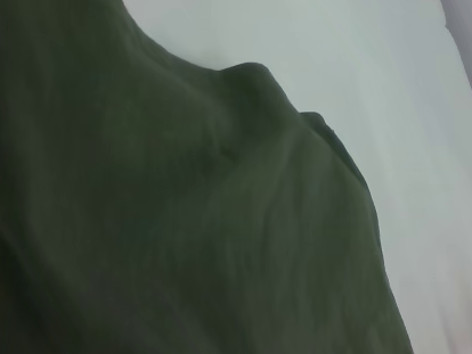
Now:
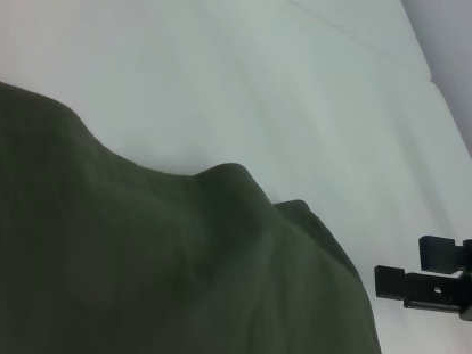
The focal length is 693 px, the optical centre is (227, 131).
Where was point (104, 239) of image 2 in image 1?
[137, 107]
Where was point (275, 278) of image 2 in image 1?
[292, 173]
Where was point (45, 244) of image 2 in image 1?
[83, 101]
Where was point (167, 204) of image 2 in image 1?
[195, 88]
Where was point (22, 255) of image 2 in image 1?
[62, 107]
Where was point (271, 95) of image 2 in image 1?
[293, 12]
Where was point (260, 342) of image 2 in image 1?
[275, 228]
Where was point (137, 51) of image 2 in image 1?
out of view
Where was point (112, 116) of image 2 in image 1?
[142, 5]
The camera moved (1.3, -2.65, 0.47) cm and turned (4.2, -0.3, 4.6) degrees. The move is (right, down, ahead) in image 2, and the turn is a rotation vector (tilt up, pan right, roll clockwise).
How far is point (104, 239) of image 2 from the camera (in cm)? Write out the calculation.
In image 1: (137, 107)
Lens distortion: small
Without the rotation = (137, 107) rotated by (-4.2, 0.3, -4.6) degrees = (141, 165)
Parallax in y = 165 − 239 = -74 px
Pixels from centre = 165 − 131 = 34 px
Depth = (focal length × move down − pixels from centre × move ahead) ÷ parallax = (693 × (-2.65) − 34 × 0.47) ÷ (-74) = (-1836.45 − 15.98) ÷ (-74) = -1852.43 ÷ (-74) = 25.0 cm
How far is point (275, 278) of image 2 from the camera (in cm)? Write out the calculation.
In image 1: (292, 173)
Lens distortion: small
Without the rotation = (292, 173) rotated by (-4.2, 0.3, -4.6) degrees = (301, 219)
Parallax in y = 219 − 278 = -59 px
Pixels from centre = 219 − 131 = 88 px
Depth = (focal length × move down − pixels from centre × move ahead) ÷ parallax = (693 × (-2.65) − 88 × 0.47) ÷ (-59) = (-1836.45 − 41.36) ÷ (-59) = -1877.81 ÷ (-59) = 31.8 cm
